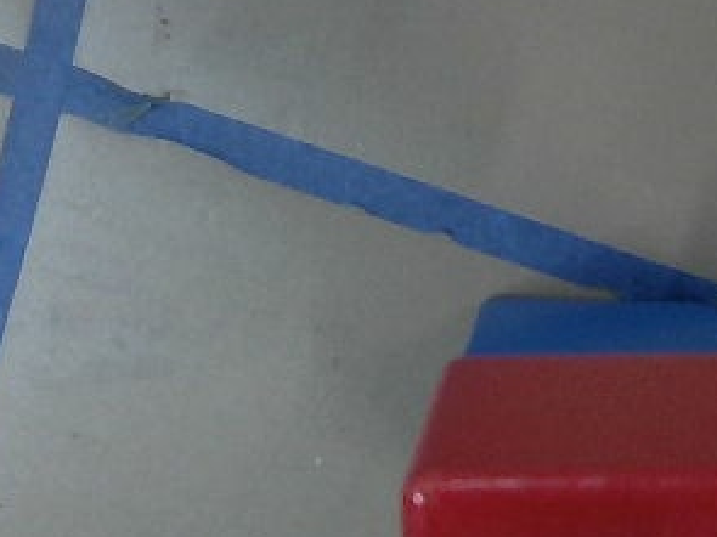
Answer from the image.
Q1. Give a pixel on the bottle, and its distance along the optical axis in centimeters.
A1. bottle not found

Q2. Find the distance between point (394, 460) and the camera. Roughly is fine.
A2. approx. 24 cm

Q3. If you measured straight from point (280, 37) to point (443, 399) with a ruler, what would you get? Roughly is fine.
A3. approx. 10 cm

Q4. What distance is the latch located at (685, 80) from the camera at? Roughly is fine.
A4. not in view

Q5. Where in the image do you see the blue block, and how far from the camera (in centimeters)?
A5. (594, 321), 21 cm

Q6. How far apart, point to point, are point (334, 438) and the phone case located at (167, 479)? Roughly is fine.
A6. no phone case in this image

